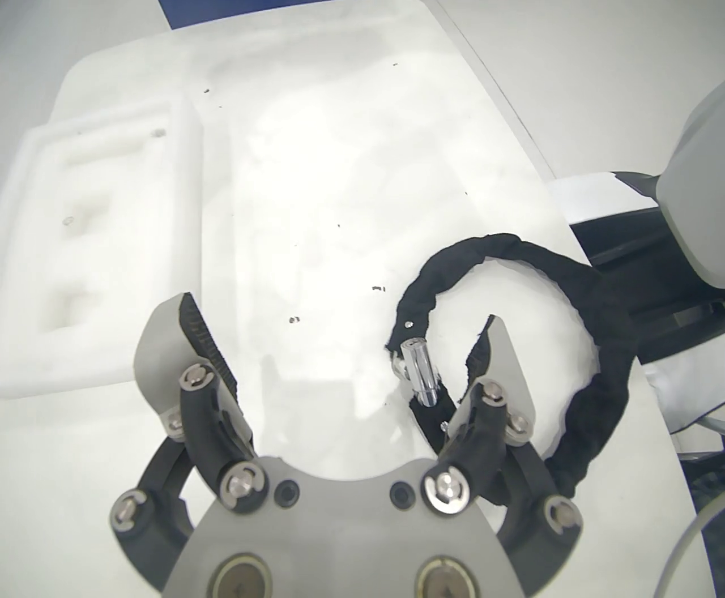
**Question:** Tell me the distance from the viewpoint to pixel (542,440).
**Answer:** 20.0 centimetres

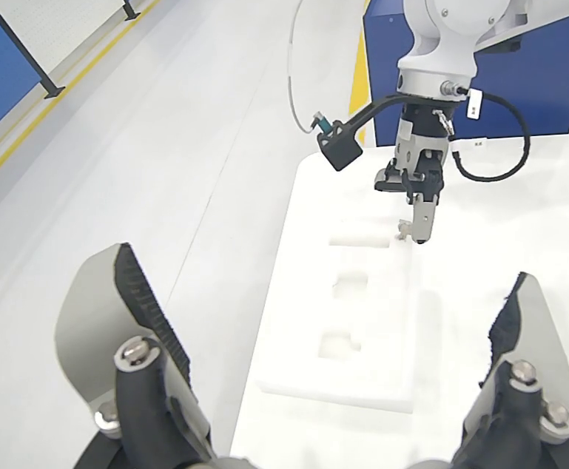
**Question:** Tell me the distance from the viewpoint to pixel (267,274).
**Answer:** 137.6 centimetres

